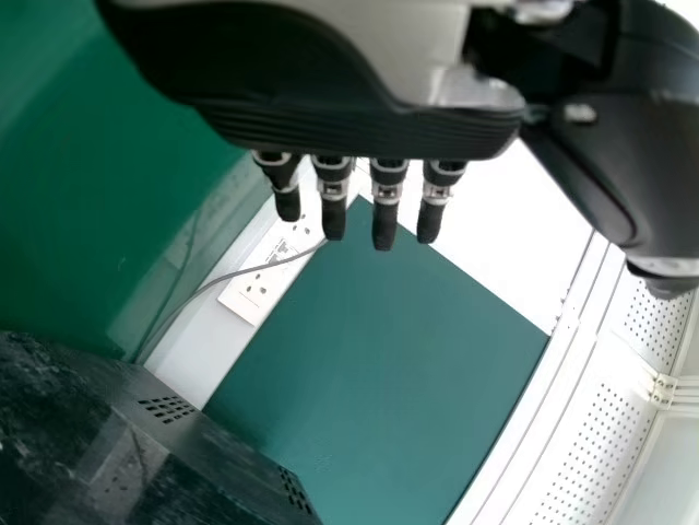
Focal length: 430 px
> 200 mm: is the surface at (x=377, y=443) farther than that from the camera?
yes
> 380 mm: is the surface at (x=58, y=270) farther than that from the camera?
no
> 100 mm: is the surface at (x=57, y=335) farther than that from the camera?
yes
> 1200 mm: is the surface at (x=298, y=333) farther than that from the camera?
no
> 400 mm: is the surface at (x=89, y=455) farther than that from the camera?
no
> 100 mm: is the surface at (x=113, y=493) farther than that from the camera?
yes
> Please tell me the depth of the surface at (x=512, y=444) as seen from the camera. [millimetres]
It's 634 mm away.
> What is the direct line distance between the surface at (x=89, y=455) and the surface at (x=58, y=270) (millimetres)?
Roughly 136 mm.
